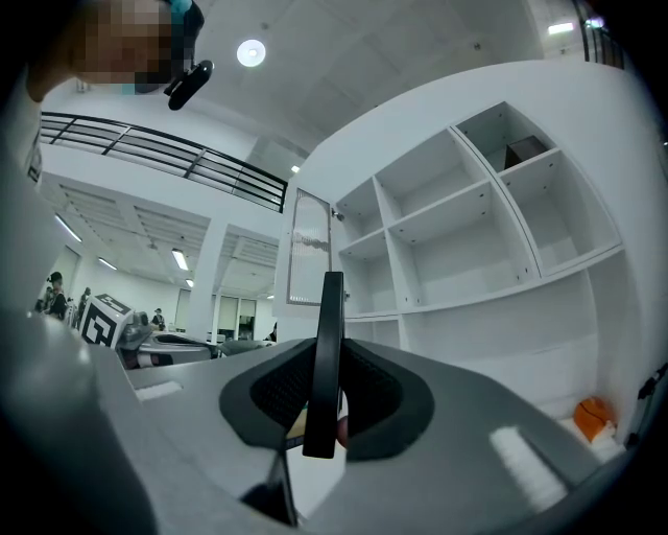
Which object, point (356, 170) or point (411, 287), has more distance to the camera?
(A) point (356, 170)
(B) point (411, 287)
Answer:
A
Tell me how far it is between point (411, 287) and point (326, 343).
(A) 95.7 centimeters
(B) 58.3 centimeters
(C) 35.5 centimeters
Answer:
B
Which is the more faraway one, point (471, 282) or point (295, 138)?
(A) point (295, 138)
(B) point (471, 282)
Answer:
A
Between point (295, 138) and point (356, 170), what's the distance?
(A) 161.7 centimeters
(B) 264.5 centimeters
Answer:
B
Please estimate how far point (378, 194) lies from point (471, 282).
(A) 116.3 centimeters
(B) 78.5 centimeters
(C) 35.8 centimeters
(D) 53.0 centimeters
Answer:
D
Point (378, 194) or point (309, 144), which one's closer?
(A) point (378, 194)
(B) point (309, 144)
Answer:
A
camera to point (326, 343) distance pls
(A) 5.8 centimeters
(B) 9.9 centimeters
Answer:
B
